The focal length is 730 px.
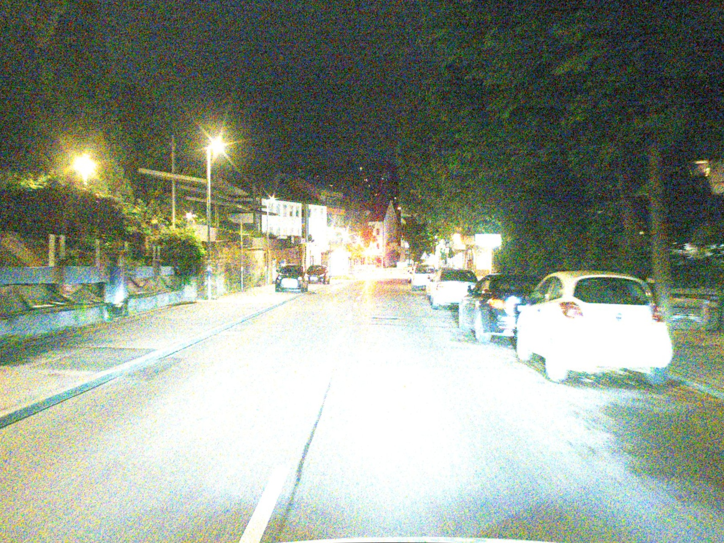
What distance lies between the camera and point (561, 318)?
10.1 meters

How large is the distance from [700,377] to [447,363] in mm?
3782

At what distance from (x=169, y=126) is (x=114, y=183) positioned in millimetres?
26393

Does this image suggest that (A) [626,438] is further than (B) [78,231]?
No

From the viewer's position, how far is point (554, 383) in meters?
9.99

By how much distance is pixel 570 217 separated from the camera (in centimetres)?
2599

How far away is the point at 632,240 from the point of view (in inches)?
773

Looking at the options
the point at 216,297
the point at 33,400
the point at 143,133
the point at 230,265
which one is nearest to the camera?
the point at 33,400

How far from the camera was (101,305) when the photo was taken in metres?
18.4

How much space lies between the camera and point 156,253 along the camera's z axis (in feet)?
92.1

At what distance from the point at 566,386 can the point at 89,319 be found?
39.6 ft

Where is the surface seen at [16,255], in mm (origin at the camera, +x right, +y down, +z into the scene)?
(-9138, -400, 19752)

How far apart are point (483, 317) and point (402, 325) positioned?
15.6 feet

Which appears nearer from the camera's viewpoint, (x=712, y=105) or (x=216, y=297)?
(x=712, y=105)

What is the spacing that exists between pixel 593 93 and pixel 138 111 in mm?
71801

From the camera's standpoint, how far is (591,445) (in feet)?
21.2

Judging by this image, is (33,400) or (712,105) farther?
(712,105)

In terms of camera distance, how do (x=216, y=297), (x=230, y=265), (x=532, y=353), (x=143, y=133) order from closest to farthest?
(x=532, y=353) → (x=216, y=297) → (x=230, y=265) → (x=143, y=133)

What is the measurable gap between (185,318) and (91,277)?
11.3 ft

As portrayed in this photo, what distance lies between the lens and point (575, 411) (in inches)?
313

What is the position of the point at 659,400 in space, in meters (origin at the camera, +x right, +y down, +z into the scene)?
(3.67, 1.52, 8.88)

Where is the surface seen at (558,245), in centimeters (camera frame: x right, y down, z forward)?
(763, -94, 2805)

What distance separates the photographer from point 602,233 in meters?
20.4
